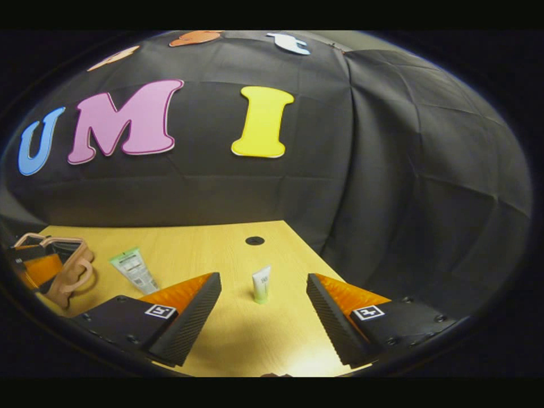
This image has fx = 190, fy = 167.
> Less than 13 centimetres from the camera: is that where the white tube at pixel (134, 271) is? Write 1 for yes and 0 for no.
0
> Which of pixel (259, 242) and pixel (307, 199) is the camera farther from?
pixel (307, 199)
> What is the Euclidean distance between the white tube at pixel (134, 271) and pixel (343, 123) (centimetres)?
84.4
> Give the depth of pixel (280, 200) relative to the camera. Use centimetres.
65.8
